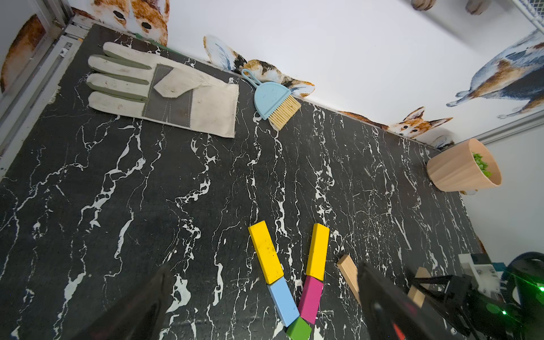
Q1. Where is the blue hand brush at (276, 105) vertically relative to where my hand is pointing, in the wrist camera image? [millimeters]
A1. 4 up

Q2. Give the two-axis move, ignoring depth, that centers the gripper on the work glove at (144, 86). [millimeters]
A2. 217 left, 52 up

Q3. Must the end effector translate rightward to align with the blue hand brush at (276, 105)? Answer yes or no.
A3. yes

Q4. How far laterally do the gripper fingers have to travel to be aligned with the yellow stub at (263, 244)? [millimeters]
A4. 4 left

